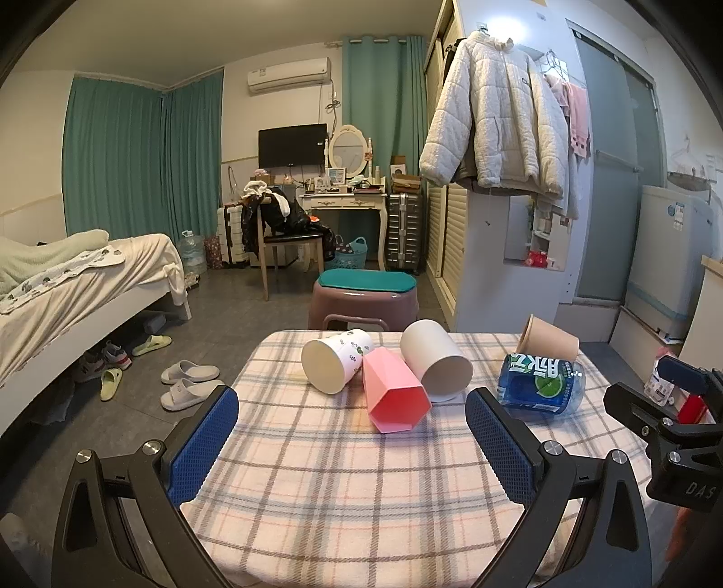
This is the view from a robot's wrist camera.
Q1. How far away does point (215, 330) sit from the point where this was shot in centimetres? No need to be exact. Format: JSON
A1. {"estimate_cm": 152}

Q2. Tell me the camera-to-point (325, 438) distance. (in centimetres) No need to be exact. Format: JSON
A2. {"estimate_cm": 28}

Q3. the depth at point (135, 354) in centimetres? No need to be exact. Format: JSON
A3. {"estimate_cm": 121}

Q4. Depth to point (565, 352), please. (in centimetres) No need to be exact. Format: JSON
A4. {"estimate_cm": 30}

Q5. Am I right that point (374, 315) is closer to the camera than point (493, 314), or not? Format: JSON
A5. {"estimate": true}

